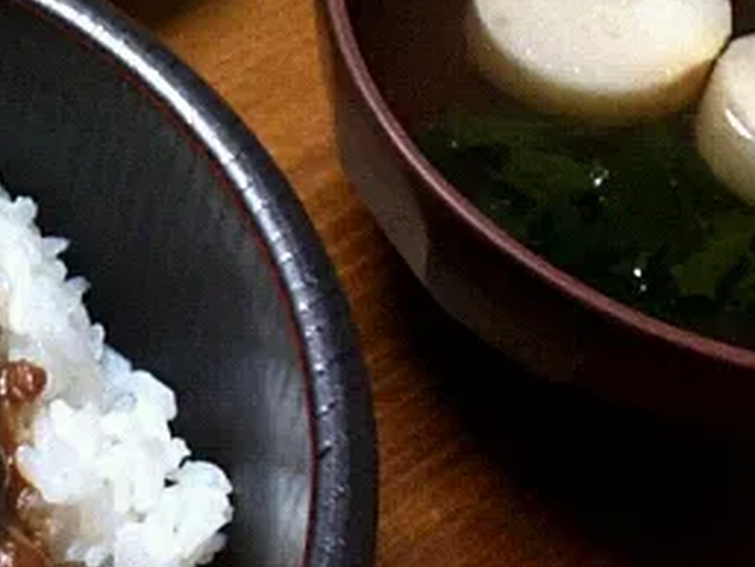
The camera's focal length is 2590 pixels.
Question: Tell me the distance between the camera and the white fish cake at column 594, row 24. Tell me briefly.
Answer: 360 mm.

